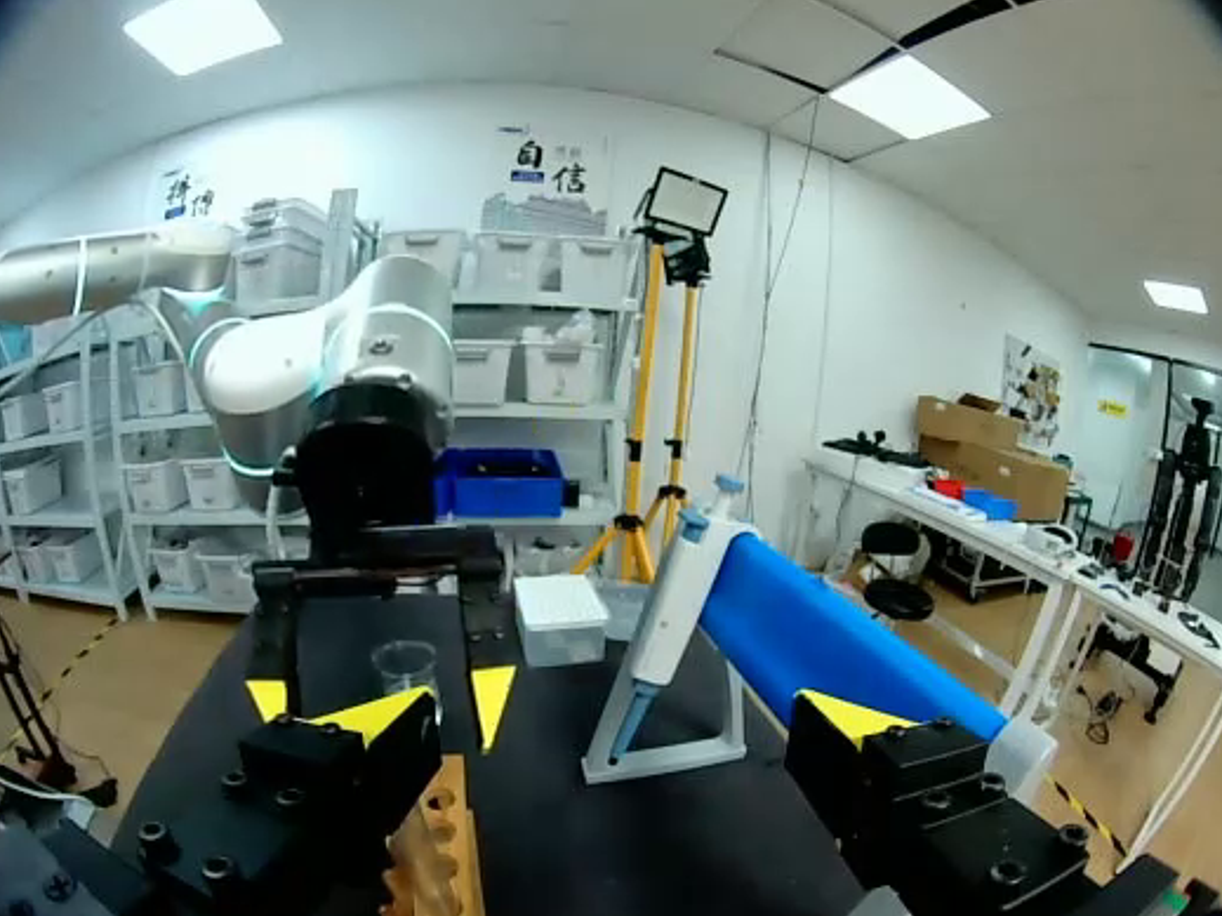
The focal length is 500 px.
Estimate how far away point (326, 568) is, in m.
0.218
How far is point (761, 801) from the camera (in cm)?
39.8
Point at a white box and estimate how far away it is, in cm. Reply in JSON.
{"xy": [563, 618], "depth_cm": 59.3}
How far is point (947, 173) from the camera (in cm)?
193.7
